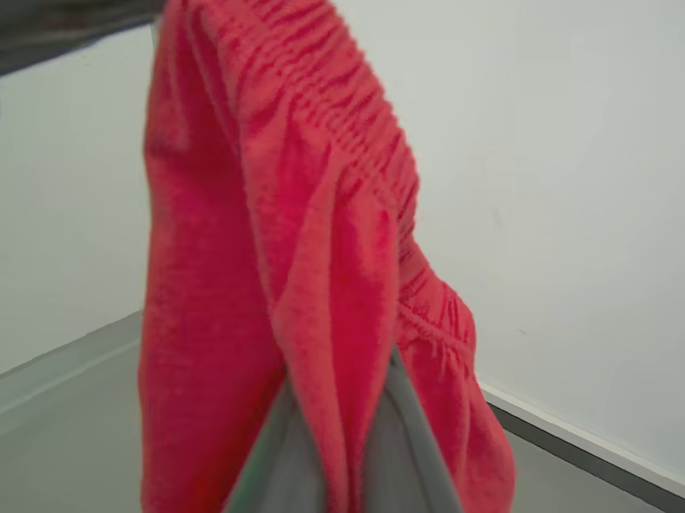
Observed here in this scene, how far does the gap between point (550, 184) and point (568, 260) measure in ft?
0.355

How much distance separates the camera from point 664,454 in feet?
1.772

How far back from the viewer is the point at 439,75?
57.4 centimetres

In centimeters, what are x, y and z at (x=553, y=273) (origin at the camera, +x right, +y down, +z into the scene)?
(29.6, 2.3, 56.4)

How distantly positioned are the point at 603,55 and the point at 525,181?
165mm

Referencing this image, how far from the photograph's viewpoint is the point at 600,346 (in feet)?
1.816

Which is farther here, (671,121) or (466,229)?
(466,229)

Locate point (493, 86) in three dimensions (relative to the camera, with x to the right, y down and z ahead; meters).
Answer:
(0.196, -0.222, 0.531)

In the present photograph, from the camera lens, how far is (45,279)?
648mm

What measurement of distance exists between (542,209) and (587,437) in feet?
1.210

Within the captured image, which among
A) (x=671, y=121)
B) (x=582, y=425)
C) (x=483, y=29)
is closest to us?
(x=671, y=121)

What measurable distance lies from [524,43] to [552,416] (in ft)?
1.808

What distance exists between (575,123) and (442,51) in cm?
20.1

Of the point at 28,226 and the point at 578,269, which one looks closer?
the point at 578,269

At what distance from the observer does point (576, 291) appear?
0.551m

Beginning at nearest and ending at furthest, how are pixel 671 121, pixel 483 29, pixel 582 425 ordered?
pixel 671 121, pixel 483 29, pixel 582 425

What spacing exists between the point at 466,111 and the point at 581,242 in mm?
234

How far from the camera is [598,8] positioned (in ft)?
1.411

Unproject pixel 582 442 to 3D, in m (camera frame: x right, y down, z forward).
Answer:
(0.378, 0.294, 0.612)

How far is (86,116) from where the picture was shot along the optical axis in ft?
2.091

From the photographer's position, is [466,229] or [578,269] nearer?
[578,269]

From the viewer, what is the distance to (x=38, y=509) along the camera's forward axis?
1.431 feet

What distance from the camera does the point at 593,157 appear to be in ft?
1.581
